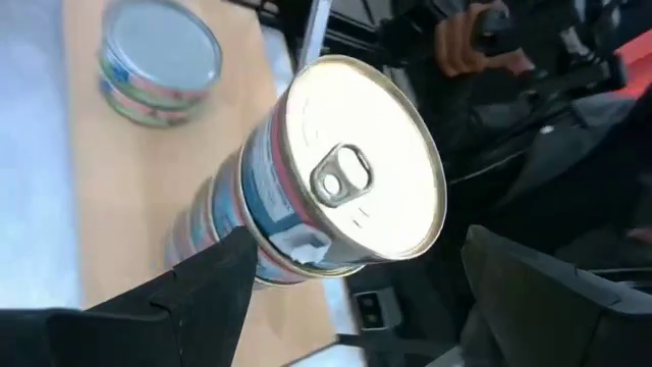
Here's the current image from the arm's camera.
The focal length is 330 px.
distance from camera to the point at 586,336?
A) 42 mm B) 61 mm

B

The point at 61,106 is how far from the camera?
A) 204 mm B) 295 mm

B

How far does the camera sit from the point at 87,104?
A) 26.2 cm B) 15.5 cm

A

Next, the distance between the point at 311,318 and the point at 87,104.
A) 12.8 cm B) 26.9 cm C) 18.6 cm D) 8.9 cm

B

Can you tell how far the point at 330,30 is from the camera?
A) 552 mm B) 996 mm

A

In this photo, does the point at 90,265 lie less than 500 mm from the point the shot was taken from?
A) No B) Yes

B

